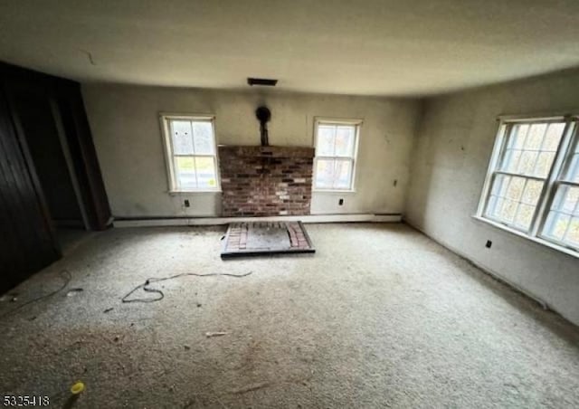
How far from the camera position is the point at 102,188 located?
378 cm

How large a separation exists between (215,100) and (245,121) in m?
0.55

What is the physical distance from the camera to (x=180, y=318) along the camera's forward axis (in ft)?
6.84

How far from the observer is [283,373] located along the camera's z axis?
5.28 ft

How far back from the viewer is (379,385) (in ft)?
5.09

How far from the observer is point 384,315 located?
7.10ft

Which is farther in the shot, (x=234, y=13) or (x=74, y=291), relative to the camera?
(x=74, y=291)

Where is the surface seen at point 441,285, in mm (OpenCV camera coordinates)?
(1738, 928, 2615)

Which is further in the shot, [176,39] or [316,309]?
[316,309]

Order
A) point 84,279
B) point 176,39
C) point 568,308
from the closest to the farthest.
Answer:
point 176,39, point 568,308, point 84,279

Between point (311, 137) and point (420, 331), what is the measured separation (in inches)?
124

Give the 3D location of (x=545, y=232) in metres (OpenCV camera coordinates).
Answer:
(2.66, 0.29, 2.37)

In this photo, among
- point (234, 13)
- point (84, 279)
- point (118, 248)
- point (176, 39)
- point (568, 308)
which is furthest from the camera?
point (118, 248)

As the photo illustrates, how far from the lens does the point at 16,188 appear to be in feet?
8.18

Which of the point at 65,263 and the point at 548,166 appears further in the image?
the point at 65,263

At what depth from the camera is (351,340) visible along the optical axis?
6.20ft

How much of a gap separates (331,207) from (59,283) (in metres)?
3.92

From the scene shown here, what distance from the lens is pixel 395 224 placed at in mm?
4441

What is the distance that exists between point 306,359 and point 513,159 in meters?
3.21

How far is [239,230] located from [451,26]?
11.1 ft

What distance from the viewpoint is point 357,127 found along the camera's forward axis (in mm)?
4082

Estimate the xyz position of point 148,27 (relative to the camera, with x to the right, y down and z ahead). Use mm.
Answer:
(-893, -1123, 1448)

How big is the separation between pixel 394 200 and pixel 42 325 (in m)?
5.06
